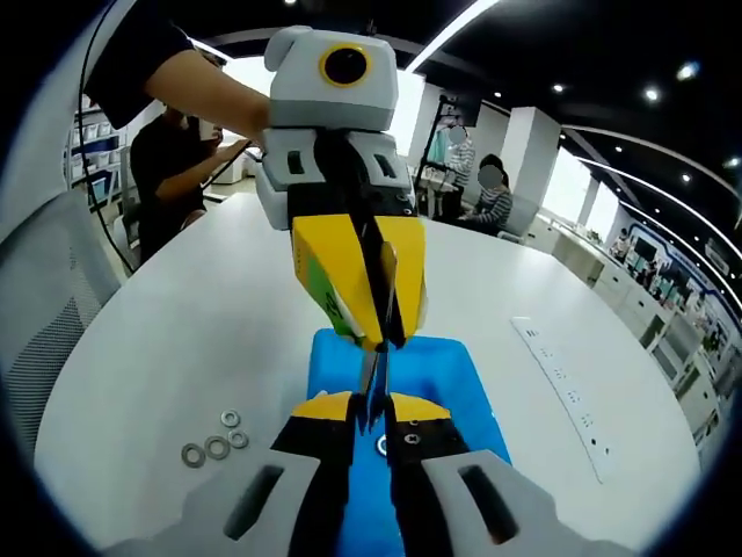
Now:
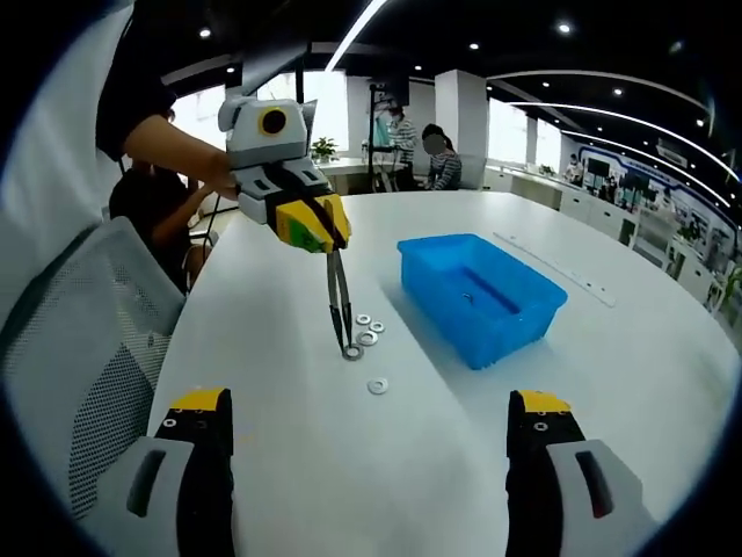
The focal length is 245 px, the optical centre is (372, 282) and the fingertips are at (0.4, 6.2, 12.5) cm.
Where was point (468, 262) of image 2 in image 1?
[443, 378]
